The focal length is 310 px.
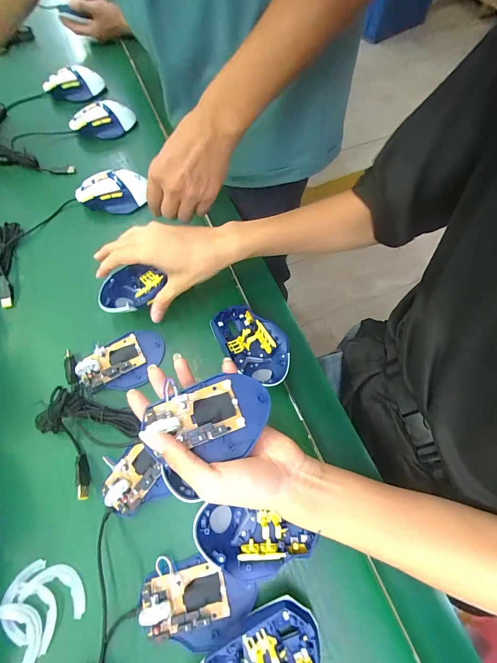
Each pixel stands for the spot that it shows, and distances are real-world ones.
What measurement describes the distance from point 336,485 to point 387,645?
0.171 metres

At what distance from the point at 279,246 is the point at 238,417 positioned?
0.214m

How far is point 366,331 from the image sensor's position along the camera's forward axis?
44.4 cm

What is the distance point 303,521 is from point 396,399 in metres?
0.193

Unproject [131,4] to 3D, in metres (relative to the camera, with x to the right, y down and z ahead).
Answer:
(-0.148, -0.411, 0.385)

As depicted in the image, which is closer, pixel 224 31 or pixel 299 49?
pixel 299 49

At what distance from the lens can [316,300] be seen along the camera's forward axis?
1.290 m

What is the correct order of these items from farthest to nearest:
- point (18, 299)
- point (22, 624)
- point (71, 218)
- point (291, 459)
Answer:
point (71, 218) > point (18, 299) > point (22, 624) > point (291, 459)

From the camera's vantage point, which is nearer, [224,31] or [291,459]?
[291,459]

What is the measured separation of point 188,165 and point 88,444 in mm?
343

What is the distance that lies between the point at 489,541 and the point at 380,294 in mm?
1148

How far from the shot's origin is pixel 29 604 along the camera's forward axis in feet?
0.963

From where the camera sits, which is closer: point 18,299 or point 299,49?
point 299,49

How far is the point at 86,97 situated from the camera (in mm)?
633

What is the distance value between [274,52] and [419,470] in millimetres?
445

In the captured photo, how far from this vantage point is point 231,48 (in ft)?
1.631

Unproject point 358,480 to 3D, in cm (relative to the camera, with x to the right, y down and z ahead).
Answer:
(9.8, 13.3, 27.4)

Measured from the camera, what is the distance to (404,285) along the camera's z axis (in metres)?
1.275

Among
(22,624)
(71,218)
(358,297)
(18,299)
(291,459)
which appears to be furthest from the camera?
(358,297)

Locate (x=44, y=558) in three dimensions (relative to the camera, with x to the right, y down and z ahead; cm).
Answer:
(-20.8, 23.1, 31.2)

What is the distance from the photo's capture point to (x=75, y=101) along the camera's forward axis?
64.5 centimetres

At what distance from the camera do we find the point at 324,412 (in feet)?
1.236

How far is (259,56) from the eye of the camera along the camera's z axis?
0.289 meters
